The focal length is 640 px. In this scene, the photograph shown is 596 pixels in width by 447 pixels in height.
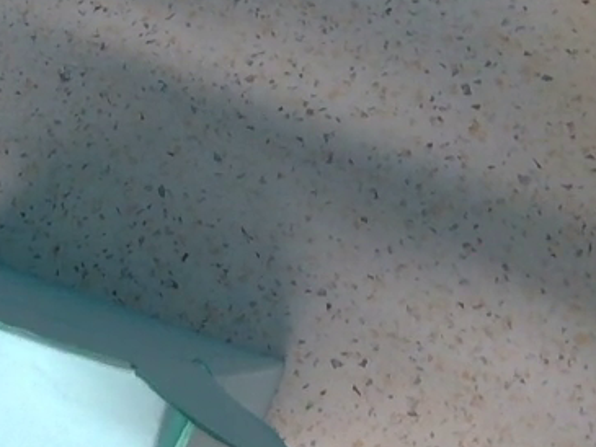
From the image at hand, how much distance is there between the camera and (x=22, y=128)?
0.274 meters

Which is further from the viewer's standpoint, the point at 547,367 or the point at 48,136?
the point at 48,136

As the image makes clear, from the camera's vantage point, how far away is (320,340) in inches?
9.41

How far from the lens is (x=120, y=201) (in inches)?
10.26

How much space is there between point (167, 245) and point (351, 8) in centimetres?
12.0

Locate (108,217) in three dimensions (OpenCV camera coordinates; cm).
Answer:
(-7.9, -0.2, 26.0)

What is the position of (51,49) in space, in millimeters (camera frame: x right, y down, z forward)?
(-110, -78, 280)

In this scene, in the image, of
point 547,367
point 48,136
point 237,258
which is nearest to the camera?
point 547,367

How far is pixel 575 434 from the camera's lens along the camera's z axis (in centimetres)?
22.2

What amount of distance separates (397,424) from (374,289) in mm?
49

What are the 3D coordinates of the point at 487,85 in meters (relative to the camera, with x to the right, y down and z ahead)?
(0.070, -0.051, 0.251)

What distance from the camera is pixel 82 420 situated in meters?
0.138

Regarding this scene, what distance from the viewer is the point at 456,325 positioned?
0.768 feet

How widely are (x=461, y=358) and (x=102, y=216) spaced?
15.1 cm

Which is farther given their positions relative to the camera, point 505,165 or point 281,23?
point 281,23

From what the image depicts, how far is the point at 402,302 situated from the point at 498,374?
4.1 centimetres

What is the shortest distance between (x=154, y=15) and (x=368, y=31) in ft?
0.301

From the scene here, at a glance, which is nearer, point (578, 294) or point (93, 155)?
point (578, 294)

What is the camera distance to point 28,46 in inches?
11.11

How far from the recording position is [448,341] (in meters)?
0.233

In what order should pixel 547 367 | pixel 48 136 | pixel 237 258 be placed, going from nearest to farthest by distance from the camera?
pixel 547 367
pixel 237 258
pixel 48 136

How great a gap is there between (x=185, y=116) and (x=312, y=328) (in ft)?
0.334

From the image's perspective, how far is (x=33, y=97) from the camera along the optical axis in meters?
0.276
